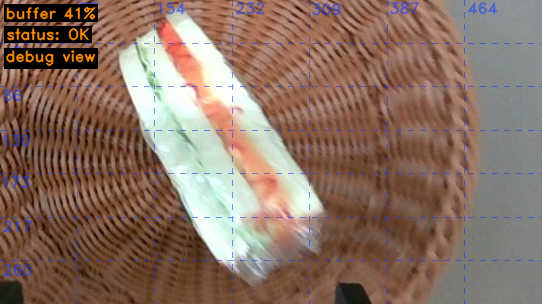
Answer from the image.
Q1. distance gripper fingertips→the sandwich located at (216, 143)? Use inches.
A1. 3.3

